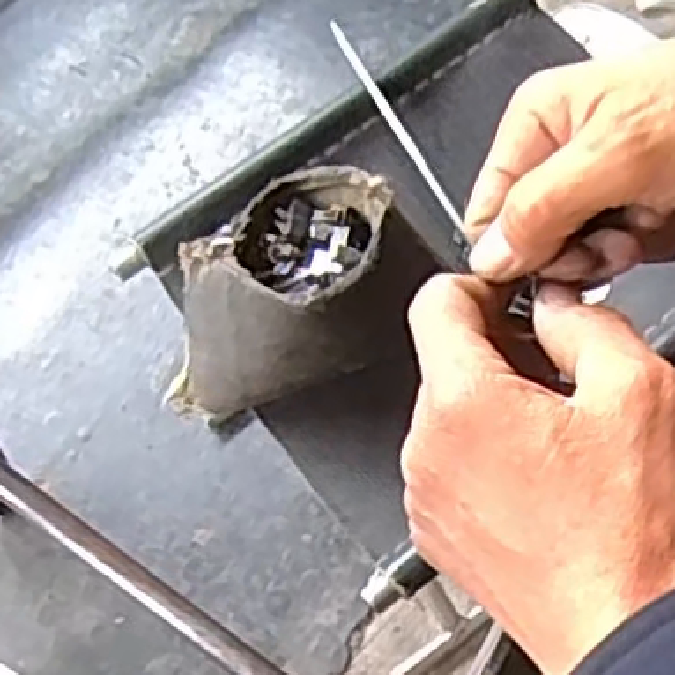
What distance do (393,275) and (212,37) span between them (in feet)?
1.697

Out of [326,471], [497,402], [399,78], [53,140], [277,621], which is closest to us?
[497,402]

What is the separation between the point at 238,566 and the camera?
718mm

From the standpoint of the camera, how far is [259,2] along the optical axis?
0.946 metres

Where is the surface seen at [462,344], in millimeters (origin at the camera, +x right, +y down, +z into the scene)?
(38, 2, 332)

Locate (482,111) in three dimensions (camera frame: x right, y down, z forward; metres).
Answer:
(0.081, -0.127, 0.617)

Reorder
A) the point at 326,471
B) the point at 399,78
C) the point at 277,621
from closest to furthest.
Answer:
the point at 326,471, the point at 399,78, the point at 277,621

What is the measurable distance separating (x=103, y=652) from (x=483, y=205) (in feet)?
1.518

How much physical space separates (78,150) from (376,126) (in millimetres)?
377

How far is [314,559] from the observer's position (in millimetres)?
718

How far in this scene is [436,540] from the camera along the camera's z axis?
33.8 cm

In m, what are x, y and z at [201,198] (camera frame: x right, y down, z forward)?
(-0.071, -0.073, 0.577)

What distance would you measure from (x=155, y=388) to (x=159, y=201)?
0.529 ft

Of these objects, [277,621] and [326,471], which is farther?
[277,621]

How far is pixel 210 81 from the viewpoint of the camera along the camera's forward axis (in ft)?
2.989

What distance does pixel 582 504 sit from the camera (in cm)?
29.9

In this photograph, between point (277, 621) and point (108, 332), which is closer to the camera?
point (277, 621)

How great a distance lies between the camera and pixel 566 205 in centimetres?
33.2

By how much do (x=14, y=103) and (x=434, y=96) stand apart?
44.0 cm

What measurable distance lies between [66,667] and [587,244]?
491 millimetres

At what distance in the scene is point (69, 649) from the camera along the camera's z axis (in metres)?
0.706

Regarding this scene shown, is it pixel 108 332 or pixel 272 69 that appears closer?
pixel 108 332

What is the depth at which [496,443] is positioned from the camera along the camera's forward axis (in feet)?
1.014
